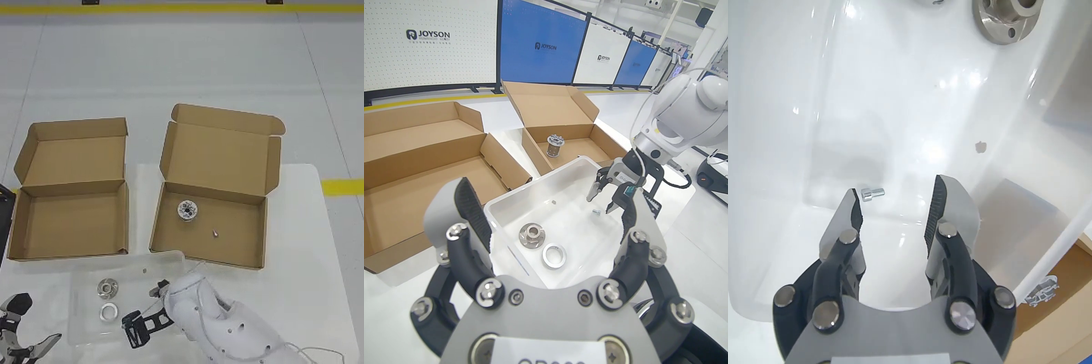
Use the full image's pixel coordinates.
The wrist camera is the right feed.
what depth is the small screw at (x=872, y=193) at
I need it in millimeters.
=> 177 millimeters.
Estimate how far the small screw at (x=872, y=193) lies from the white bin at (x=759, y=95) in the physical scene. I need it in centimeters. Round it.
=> 12 centimeters.
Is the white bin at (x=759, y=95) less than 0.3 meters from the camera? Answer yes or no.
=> Yes.
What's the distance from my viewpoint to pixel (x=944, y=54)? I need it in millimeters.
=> 142 millimeters.
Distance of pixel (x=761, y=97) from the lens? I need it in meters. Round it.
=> 0.13 meters.
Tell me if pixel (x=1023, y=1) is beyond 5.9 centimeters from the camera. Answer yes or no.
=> Yes.
